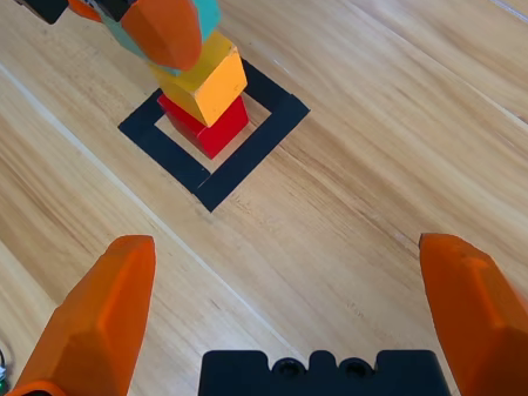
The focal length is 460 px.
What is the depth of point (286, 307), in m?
0.300
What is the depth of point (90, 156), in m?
0.343
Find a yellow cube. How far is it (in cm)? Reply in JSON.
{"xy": [203, 91], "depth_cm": 25.9}
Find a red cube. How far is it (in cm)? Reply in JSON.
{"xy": [211, 139], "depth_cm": 31.1}
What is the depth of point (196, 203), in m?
0.324
